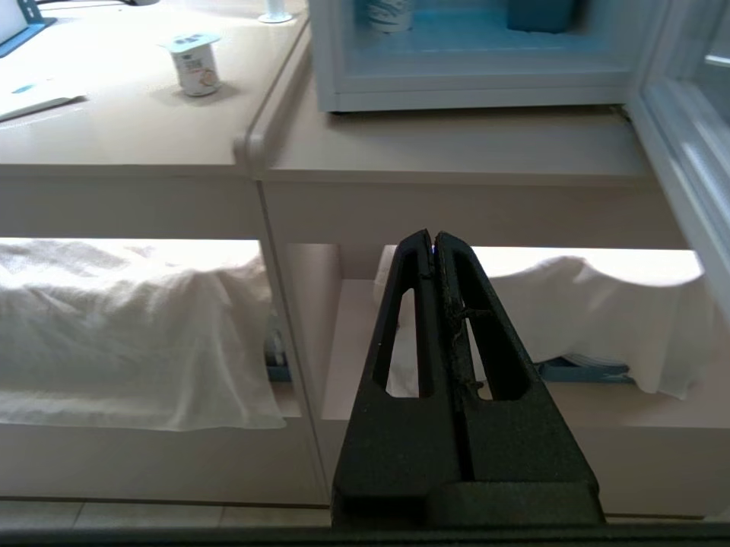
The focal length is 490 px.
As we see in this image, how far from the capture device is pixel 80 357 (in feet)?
2.878

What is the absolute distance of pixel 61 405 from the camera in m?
0.891

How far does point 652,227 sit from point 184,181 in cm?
49.4

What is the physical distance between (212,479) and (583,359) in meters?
0.770

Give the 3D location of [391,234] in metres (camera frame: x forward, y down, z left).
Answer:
(0.543, -0.043, -0.030)

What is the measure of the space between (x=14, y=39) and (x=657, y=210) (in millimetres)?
954

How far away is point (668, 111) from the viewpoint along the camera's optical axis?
433 mm

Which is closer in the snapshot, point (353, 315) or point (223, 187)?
point (223, 187)

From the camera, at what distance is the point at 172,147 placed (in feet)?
1.745

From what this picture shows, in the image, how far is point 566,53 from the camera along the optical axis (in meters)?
0.558

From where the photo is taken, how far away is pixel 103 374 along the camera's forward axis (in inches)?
34.87

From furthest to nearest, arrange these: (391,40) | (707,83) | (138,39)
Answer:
(138,39) > (391,40) > (707,83)

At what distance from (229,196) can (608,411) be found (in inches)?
27.77

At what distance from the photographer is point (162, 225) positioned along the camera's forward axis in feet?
1.862

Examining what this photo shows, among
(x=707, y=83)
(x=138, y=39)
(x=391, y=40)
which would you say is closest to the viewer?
(x=707, y=83)

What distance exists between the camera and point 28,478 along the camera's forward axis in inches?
42.13

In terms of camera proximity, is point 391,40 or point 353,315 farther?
point 353,315

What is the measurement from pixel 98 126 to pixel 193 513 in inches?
34.80

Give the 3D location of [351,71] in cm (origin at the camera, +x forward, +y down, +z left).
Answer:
(53.2, -21.7, 1.4)

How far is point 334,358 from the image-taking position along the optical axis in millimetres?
929

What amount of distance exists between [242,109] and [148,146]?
0.387 ft

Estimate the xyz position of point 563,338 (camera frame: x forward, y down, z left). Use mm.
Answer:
(787, 105, -322)

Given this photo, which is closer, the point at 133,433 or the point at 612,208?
the point at 612,208
